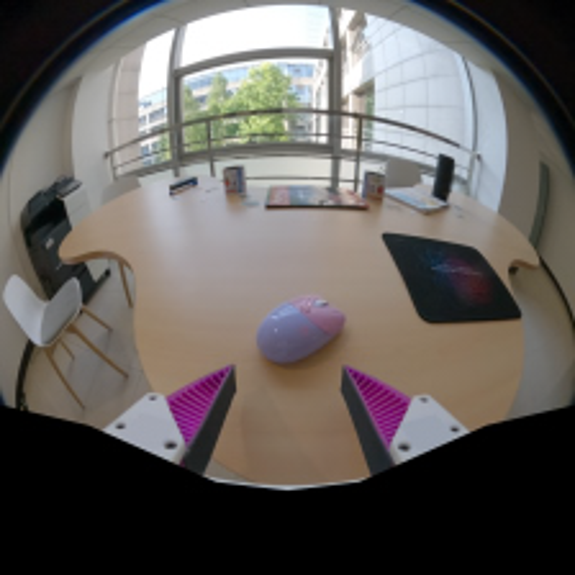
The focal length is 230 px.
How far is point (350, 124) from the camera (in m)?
1.492
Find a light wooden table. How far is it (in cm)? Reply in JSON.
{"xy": [232, 257], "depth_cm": 36.8}
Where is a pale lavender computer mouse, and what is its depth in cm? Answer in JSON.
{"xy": [301, 329], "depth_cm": 21.4}
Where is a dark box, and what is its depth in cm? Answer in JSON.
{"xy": [234, 180], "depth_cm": 63.1}
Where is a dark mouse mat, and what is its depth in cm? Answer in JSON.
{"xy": [453, 275], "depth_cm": 32.9}
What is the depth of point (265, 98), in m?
1.382
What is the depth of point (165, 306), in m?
0.280
